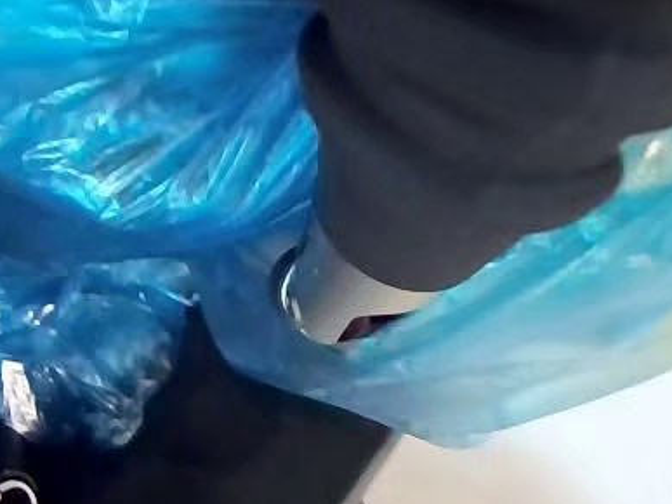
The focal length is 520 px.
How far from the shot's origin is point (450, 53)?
59 mm

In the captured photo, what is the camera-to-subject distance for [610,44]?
0.053 m

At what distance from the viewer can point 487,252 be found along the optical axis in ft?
0.310

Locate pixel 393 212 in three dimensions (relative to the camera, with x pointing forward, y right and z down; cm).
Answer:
(8.6, 0.9, -0.7)

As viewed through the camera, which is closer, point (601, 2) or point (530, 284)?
point (601, 2)

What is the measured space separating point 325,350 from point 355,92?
0.092 metres

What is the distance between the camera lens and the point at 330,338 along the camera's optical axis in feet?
0.452

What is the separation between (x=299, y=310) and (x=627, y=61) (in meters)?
0.091

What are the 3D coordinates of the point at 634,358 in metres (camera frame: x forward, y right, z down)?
(0.180, 0.099, 0.035)

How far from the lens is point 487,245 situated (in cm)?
9.1

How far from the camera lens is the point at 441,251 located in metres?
0.094

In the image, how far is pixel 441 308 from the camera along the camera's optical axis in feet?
0.466

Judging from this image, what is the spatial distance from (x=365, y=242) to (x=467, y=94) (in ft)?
0.135

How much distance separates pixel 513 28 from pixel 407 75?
0.015m

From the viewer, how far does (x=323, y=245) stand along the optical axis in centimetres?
10.5

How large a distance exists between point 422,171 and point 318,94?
0.019 meters

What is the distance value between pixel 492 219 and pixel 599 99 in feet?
0.090

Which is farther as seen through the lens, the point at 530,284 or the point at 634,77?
the point at 530,284

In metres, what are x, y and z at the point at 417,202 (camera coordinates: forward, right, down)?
(0.082, 0.013, -0.008)

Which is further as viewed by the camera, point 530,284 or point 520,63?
point 530,284

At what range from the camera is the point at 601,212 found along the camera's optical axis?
14.5 centimetres
